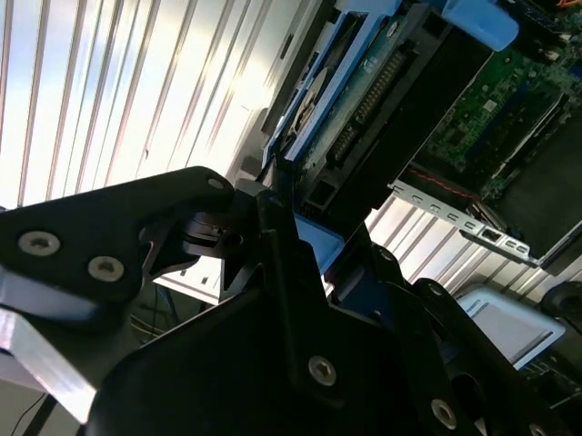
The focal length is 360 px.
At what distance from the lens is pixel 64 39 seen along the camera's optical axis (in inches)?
17.67

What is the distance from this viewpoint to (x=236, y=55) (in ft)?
1.49

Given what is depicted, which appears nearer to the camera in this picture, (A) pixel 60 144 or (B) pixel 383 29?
(B) pixel 383 29

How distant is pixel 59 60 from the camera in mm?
461

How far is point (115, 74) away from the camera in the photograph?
468 millimetres

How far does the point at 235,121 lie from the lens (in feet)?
1.63

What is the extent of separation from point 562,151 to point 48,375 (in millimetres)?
551

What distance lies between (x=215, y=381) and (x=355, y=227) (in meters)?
0.09

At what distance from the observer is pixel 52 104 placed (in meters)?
0.49

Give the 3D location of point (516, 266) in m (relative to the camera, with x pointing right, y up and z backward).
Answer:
(0.386, -0.087, -0.605)

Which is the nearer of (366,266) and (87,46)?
(366,266)

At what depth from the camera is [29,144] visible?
522 mm

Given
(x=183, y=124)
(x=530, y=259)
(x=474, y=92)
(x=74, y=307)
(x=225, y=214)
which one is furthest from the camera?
(x=183, y=124)

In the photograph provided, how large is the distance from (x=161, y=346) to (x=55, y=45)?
0.53 meters

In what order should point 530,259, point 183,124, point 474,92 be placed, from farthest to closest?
point 183,124 → point 474,92 → point 530,259

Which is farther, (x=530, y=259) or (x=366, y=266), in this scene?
(x=530, y=259)

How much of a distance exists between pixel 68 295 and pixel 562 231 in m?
0.46

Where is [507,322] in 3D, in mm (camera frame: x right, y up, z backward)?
(388, -190, -635)

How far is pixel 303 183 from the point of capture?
143mm

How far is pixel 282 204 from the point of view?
11.8cm

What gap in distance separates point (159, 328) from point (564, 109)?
1871 millimetres

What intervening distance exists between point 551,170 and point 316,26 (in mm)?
359

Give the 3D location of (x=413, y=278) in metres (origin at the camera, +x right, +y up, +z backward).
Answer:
(0.215, -0.110, -0.625)
